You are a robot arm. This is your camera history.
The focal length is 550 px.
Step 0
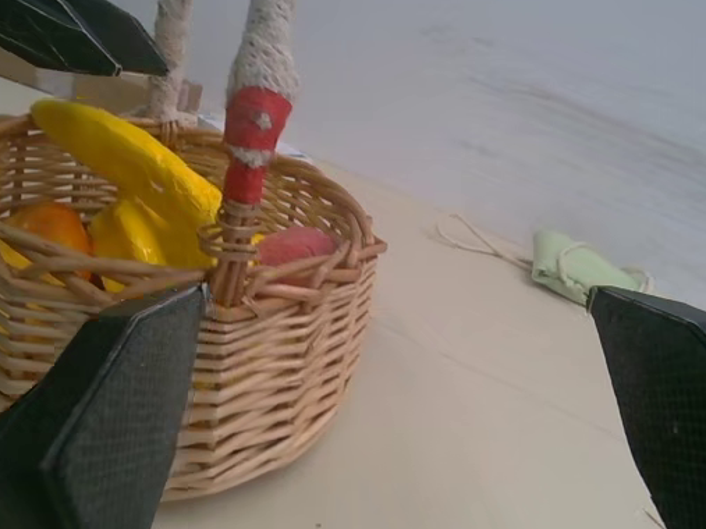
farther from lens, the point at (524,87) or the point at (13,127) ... the point at (524,87)
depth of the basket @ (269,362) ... 7.7 inches
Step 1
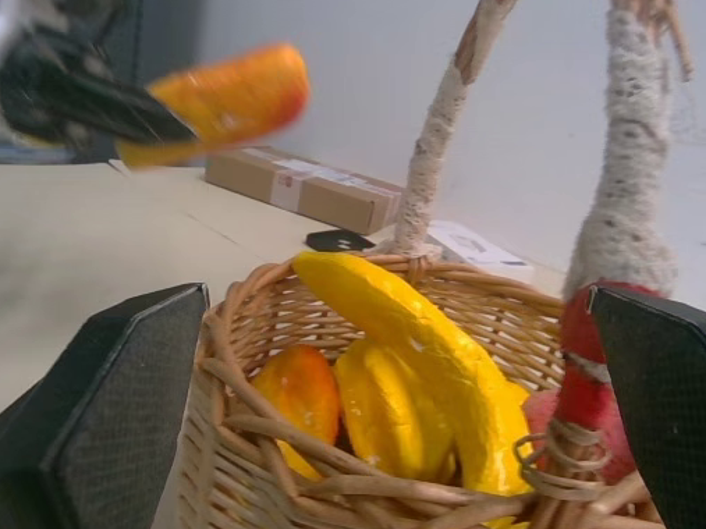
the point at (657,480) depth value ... 3.0 inches
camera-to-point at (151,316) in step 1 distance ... 3.0 inches
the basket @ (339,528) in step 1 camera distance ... 5.5 inches
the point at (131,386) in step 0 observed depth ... 2.7 inches
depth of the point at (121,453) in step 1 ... 2.6 inches
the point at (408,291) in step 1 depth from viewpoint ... 10.0 inches
